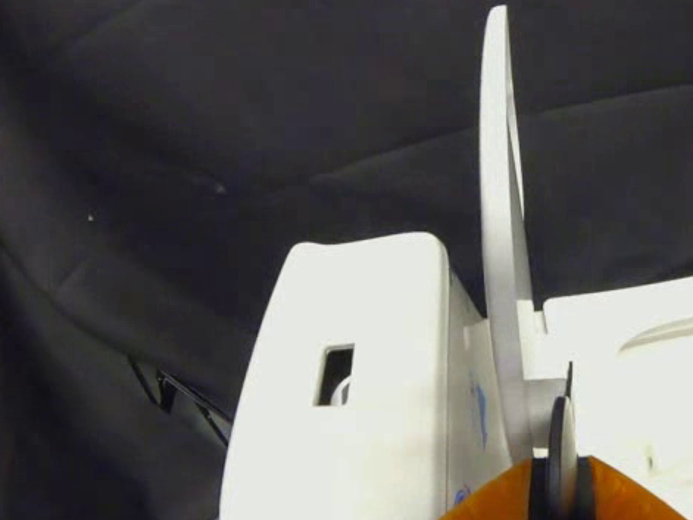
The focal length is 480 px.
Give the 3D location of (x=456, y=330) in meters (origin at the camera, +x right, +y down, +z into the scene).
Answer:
(0.112, 0.084, 0.484)

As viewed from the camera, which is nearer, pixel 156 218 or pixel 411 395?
pixel 411 395

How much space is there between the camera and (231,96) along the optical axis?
25.50 inches

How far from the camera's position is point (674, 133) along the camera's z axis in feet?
2.026

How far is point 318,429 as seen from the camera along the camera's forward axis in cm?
39.6

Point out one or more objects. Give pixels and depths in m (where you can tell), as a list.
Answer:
- thin white plastic toilet lid (498, 212)
- boxy white cistern (346, 389): 0.434 m

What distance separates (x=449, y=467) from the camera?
1.126ft

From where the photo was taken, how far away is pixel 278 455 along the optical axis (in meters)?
0.383

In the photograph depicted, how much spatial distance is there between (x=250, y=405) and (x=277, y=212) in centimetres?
42.2

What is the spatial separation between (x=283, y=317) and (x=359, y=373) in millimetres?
126

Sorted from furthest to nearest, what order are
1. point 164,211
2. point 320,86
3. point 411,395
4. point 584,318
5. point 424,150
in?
point 164,211 → point 424,150 → point 320,86 → point 584,318 → point 411,395

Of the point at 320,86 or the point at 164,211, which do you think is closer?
the point at 320,86

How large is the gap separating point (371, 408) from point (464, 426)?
0.088m

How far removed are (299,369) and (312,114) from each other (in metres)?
0.403

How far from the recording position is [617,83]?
0.577 m

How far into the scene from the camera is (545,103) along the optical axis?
2.033 feet

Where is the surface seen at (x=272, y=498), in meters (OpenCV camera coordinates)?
(-0.080, 0.212, 0.351)

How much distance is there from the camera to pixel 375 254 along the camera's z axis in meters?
0.569
